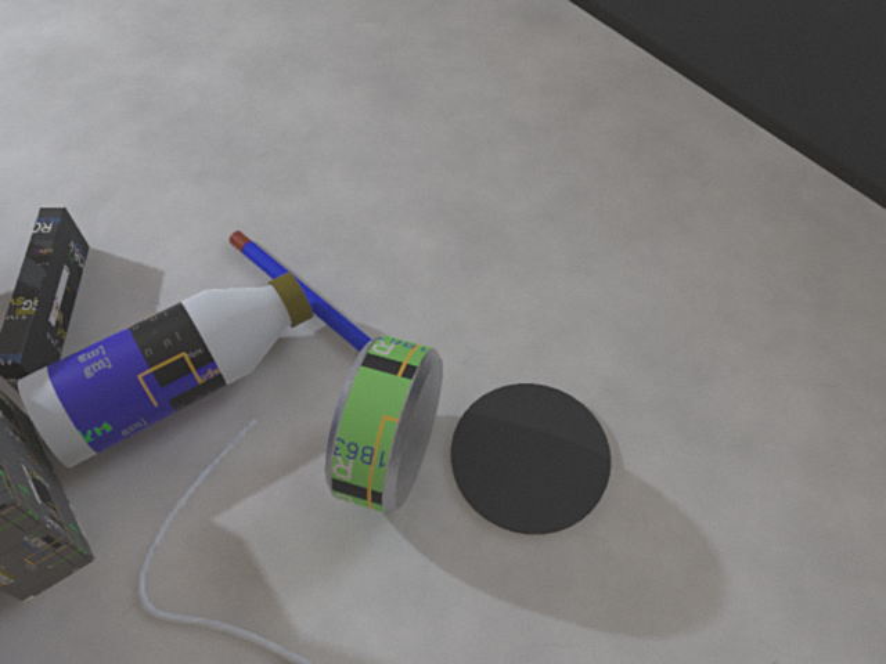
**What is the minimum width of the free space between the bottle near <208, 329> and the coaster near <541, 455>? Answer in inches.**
4.1

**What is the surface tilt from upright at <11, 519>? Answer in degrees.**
0

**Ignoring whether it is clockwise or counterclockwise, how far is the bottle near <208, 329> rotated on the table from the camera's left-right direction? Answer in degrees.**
33

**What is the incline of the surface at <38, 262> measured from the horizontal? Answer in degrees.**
0

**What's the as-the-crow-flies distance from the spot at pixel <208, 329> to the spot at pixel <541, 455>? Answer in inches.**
7.5

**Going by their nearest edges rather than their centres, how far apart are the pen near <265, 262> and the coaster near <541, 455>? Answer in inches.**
2.0

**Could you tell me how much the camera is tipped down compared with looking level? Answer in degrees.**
58

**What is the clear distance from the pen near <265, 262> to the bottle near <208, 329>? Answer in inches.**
0.2

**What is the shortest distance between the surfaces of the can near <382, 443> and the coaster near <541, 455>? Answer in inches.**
0.5

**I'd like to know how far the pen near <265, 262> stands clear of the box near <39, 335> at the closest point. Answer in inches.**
3.6

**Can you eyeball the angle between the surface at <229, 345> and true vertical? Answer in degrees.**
40

